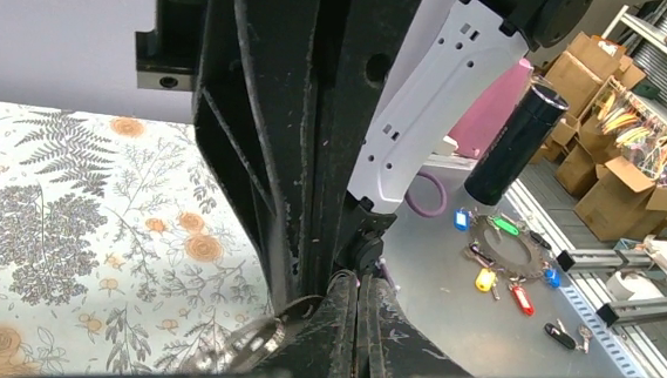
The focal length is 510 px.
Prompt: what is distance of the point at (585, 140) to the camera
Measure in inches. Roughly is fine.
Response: 125 in

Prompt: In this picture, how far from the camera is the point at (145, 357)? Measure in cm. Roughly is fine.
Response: 44 cm

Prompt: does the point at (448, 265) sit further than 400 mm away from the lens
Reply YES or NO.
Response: YES

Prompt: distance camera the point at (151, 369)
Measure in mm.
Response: 433 mm

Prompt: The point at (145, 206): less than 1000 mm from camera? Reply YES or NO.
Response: YES

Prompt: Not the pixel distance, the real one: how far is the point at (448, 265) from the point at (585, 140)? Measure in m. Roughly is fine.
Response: 2.92 m

